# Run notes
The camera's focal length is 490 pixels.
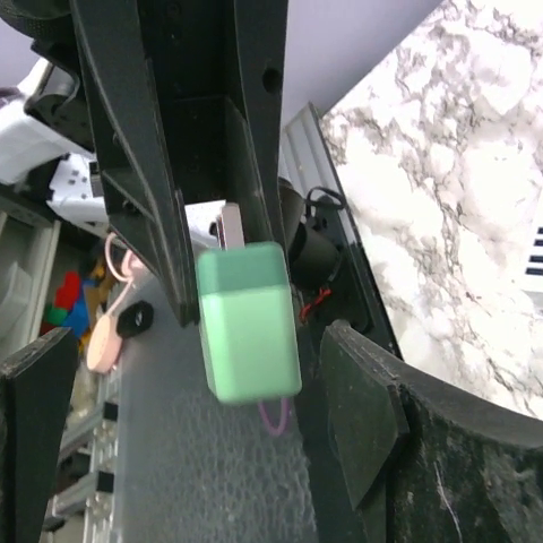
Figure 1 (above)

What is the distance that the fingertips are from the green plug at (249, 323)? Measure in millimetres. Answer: 17 mm.
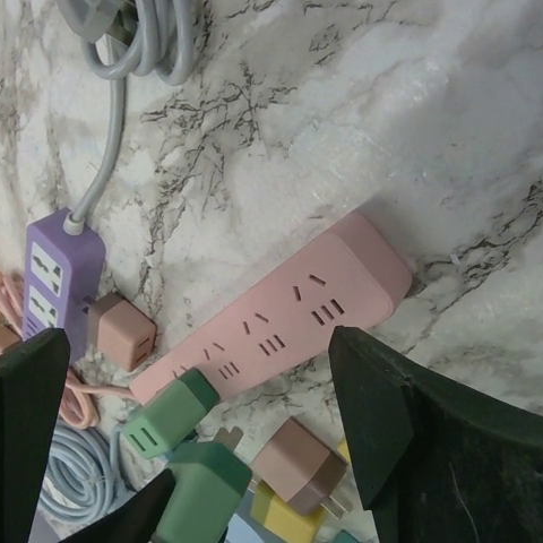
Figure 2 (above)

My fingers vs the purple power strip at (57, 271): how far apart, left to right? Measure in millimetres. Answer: Left 108 mm.
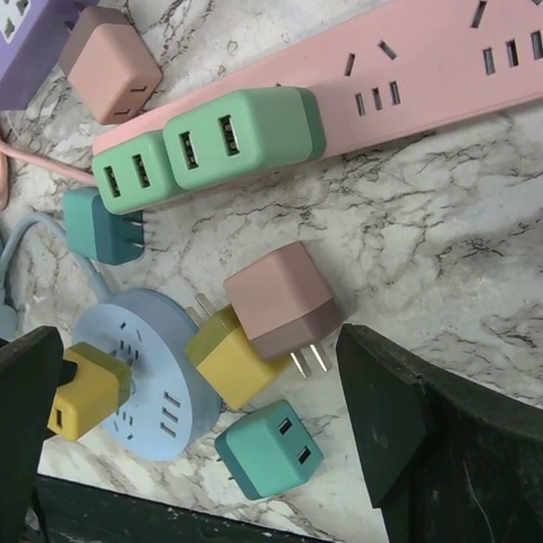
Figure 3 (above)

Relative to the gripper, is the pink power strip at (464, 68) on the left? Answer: No.
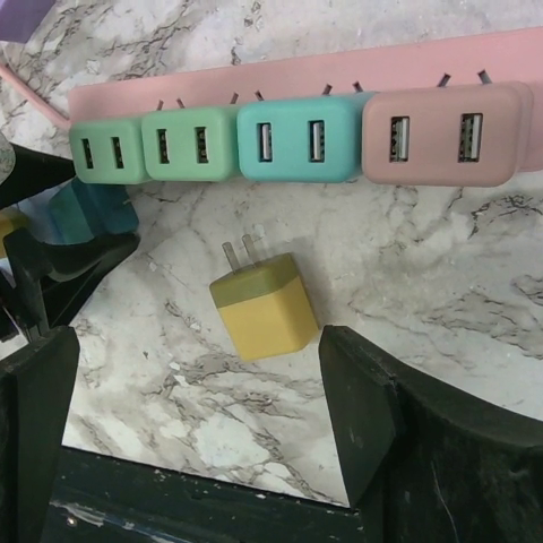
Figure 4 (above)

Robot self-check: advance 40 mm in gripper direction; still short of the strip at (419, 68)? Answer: Yes.
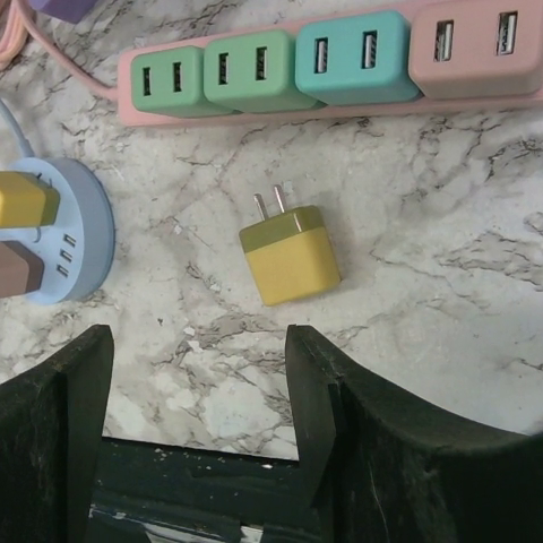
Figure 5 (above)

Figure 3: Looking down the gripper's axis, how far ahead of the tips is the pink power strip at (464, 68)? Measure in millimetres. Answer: 65 mm.
